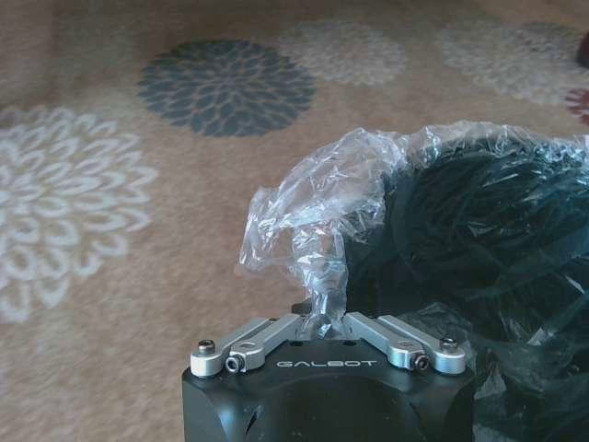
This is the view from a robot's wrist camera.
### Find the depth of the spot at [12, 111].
~648 mm

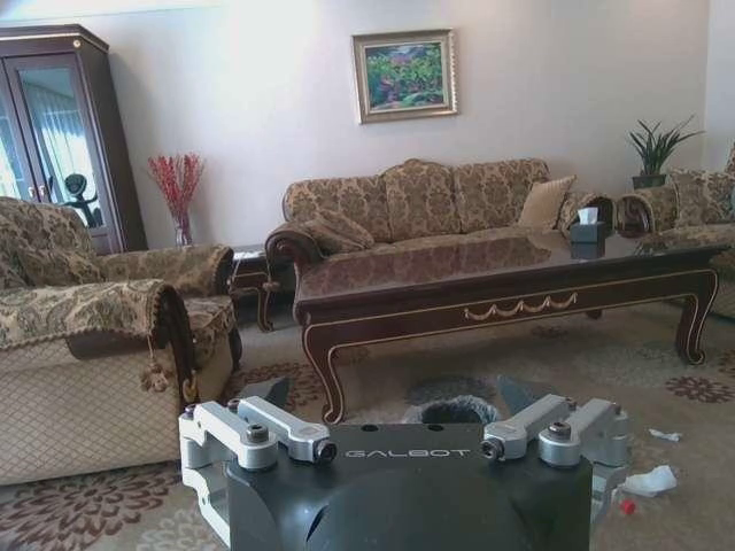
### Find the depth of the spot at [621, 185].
~3849 mm

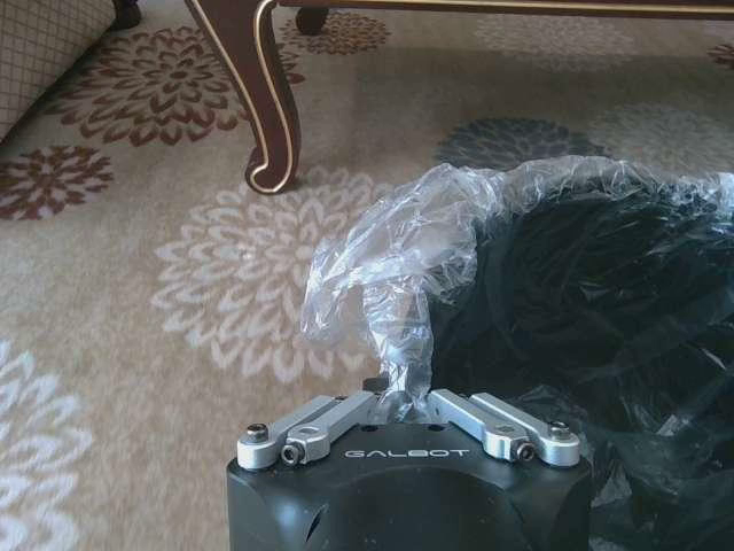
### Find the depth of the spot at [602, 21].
~1378 mm

